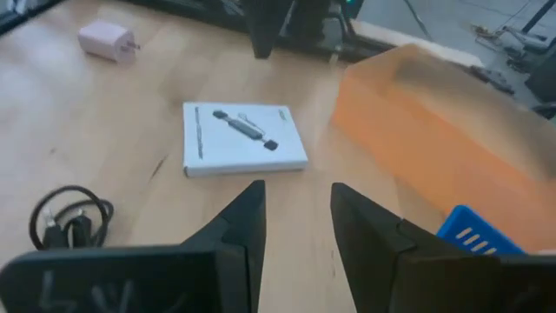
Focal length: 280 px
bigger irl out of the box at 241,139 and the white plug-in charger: the box
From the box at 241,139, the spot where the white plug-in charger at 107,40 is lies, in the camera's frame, 15.7 cm left, 11.4 cm up and 4.2 cm forward.
